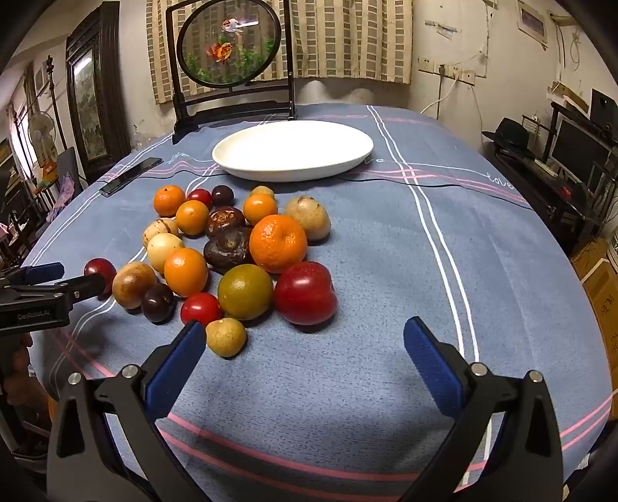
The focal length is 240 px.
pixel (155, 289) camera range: 0.159 m
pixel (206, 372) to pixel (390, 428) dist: 0.119 m
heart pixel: Not in view
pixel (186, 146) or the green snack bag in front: Green snack bag not found
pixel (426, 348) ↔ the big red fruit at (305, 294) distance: 0.076 m
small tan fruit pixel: (226, 337)
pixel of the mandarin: (278, 242)
